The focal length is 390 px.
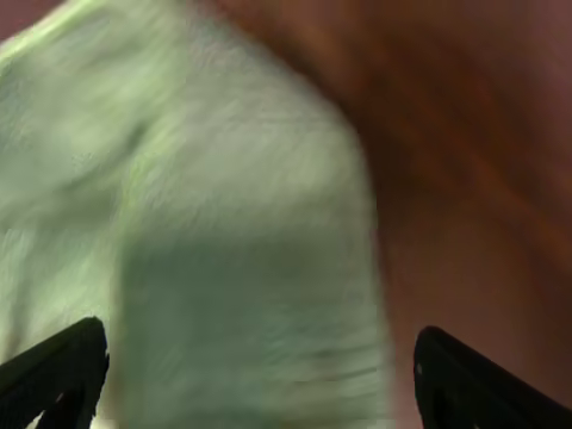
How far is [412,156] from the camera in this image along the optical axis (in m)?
0.19

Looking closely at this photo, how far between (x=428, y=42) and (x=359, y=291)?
0.12m

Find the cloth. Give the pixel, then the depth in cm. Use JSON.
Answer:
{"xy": [215, 215], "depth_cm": 14.4}

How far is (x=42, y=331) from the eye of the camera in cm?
14.0

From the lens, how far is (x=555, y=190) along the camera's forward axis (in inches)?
8.45

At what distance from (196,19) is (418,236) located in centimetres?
13.9

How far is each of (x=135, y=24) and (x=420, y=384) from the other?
5.87 inches

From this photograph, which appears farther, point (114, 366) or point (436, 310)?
point (436, 310)

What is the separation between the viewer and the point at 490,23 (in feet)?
0.63

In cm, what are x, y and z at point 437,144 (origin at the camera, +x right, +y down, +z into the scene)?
(7.2, -3.3, 19.0)

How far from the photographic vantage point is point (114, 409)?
14.9 centimetres

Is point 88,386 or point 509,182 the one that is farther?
point 509,182

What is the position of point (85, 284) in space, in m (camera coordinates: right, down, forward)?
(-0.073, 0.026, 0.136)

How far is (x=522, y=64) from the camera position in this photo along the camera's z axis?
0.20m

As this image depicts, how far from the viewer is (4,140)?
131 mm

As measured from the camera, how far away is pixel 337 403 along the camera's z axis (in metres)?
0.18

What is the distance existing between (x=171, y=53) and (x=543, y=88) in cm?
18.6

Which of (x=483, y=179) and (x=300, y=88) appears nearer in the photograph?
(x=300, y=88)
